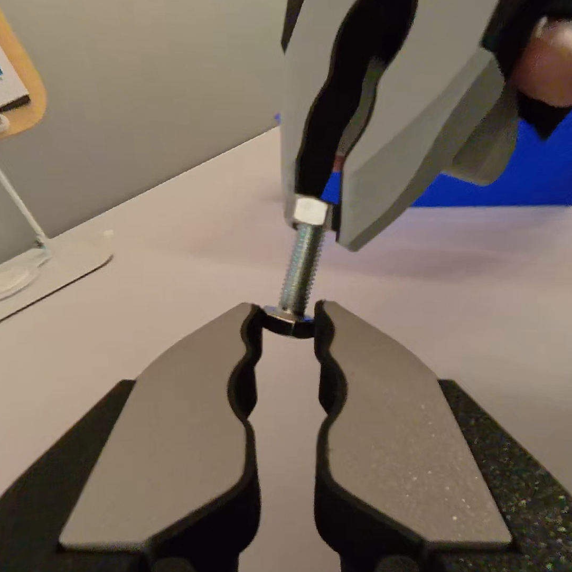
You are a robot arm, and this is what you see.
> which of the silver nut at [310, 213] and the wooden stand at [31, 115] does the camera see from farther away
The wooden stand.
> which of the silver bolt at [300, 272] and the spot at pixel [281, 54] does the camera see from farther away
The spot at pixel [281, 54].
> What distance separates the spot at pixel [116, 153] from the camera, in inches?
27.9 inches.
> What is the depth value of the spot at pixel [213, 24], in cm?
79.8 centimetres.
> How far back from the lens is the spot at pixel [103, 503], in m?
0.064 metres.
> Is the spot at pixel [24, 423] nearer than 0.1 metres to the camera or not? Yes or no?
No.
